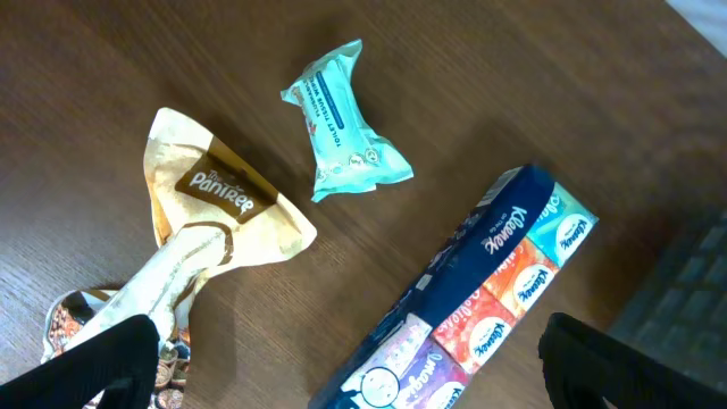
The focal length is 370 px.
### Range to the surface at (273, 392)?
30.3 cm

### What's the spatial distance between the surface at (342, 288) and the surface at (18, 264)?
25.4 cm

### Estimate how far the surface at (506, 205) lies from the surface at (577, 189) in the physical scene.
12.2 cm

### Looking at this photo, is the surface at (506, 205) or the surface at (678, 190) farther from where the picture was taken?
the surface at (678, 190)

### How far do you reckon the surface at (273, 392) is from the surface at (339, 175)?
18.7 cm

### Say whether the surface at (339, 175) sits closer to the lens than the surface at (577, 189) does. True or false?
true

### camera to the surface at (18, 264) distance pls
28.5 cm

### Say the depth of the surface at (342, 288).
31.9 cm

